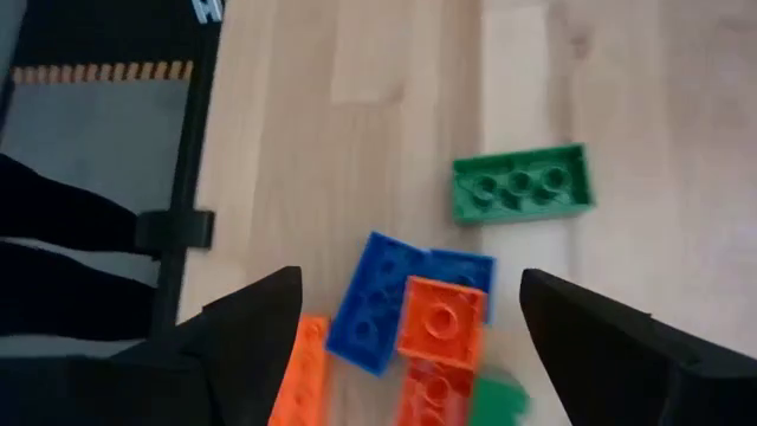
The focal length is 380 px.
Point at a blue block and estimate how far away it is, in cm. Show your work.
Location: (361, 339)
Endpoints: (352, 362), (402, 243)
Size in pixels = sqrt((402 - 352)^2 + (362 - 243)^2) = 129 px
Real size: about 6.4 cm
Depth = focal length * real size / size in pixels = 380 * 6.4 / 129 = 18.9 cm
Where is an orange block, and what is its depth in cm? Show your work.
Location: (438, 386)
Endpoints: (402, 391), (468, 402)
Size in pixels = sqrt((468 - 402)^2 + (402 - 391)^2) = 67 px
Real size: about 3.1 cm
Depth = focal length * real size / size in pixels = 380 * 3.1 / 67 = 17.6 cm
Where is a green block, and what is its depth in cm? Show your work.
Location: (526, 185)
Endpoints: (453, 195), (588, 177)
Size in pixels = sqrt((588 - 453)^2 + (195 - 177)^2) = 136 px
Real size: about 6.4 cm
Depth = focal length * real size / size in pixels = 380 * 6.4 / 136 = 17.9 cm
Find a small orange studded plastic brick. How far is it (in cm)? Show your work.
Location: (442, 317)
Endpoints: (403, 315), (481, 330)
Size in pixels = sqrt((481 - 403)^2 + (330 - 315)^2) = 79 px
Real size: about 3.3 cm
Depth = focal length * real size / size in pixels = 380 * 3.3 / 79 = 15.9 cm
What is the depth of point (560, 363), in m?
0.087
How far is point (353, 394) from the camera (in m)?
0.207
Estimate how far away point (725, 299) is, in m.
0.175
